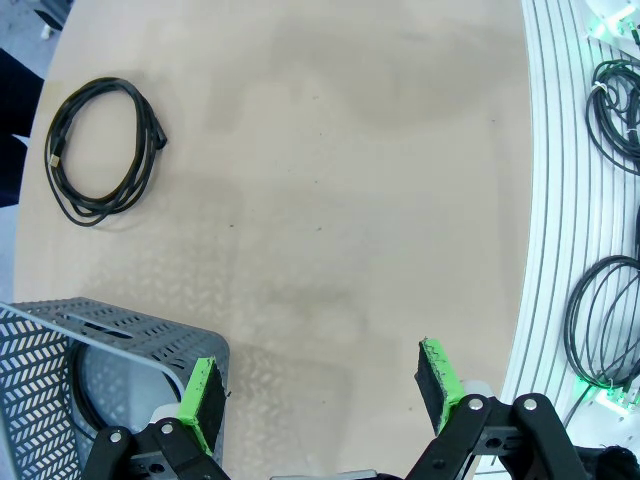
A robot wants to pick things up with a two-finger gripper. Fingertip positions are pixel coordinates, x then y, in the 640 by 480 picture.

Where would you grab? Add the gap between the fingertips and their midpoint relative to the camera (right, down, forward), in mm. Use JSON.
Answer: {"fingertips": [[75, 216], [85, 183]], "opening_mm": 39, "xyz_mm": [-265, -49, 339]}

